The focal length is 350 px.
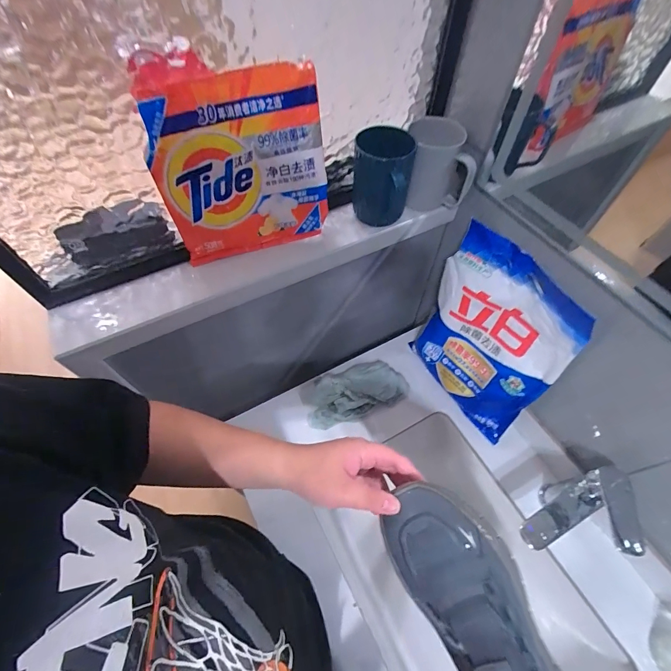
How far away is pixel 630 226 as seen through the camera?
5.718 ft

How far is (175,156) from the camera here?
1.204ft

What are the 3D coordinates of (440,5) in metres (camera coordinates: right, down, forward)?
(0.120, -0.376, 0.399)

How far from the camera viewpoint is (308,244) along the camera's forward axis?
0.50 metres

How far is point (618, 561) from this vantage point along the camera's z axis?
1.757 ft

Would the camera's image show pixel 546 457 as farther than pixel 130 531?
Yes

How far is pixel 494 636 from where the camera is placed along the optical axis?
27.0 centimetres

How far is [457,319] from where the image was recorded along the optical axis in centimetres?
60.4

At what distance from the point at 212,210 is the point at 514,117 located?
0.37 m

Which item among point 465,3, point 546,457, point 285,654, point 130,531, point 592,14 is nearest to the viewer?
point 130,531

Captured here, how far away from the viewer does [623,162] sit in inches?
28.74

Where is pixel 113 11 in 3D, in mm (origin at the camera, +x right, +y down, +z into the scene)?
(-157, -229, 248)

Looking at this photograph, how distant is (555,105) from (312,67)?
420mm

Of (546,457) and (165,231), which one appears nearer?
(165,231)

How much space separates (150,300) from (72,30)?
0.880ft

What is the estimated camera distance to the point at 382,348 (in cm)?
74.1

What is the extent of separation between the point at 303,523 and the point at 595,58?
87.0 centimetres

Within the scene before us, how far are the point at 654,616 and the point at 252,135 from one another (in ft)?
2.72

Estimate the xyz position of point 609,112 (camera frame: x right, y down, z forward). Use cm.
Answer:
(53.7, -43.7, 68.6)

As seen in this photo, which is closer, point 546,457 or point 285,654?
point 285,654

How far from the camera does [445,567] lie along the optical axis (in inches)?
11.94

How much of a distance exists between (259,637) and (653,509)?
0.65m

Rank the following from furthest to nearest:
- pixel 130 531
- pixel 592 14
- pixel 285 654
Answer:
pixel 592 14
pixel 285 654
pixel 130 531
